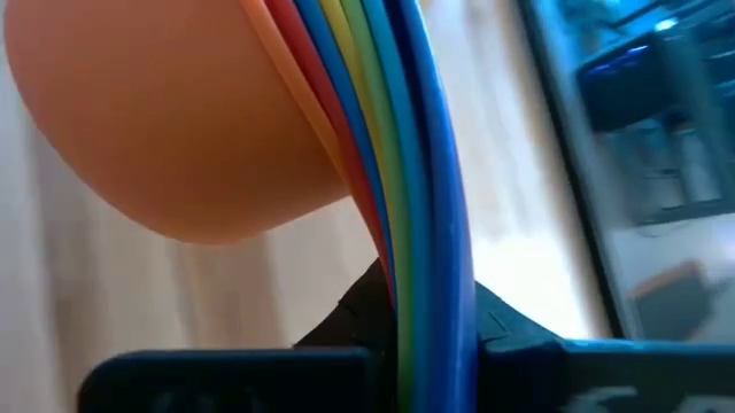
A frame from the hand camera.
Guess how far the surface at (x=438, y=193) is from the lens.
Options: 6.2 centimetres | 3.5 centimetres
6.2 centimetres
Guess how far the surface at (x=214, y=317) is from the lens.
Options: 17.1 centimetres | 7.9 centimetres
17.1 centimetres
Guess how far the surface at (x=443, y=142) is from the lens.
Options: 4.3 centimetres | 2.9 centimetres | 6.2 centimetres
6.2 centimetres
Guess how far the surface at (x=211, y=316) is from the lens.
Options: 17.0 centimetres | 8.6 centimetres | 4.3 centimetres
17.0 centimetres
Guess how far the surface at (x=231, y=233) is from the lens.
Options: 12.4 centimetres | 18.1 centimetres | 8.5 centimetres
8.5 centimetres
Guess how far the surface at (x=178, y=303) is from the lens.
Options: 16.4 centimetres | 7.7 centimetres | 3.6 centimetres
16.4 centimetres
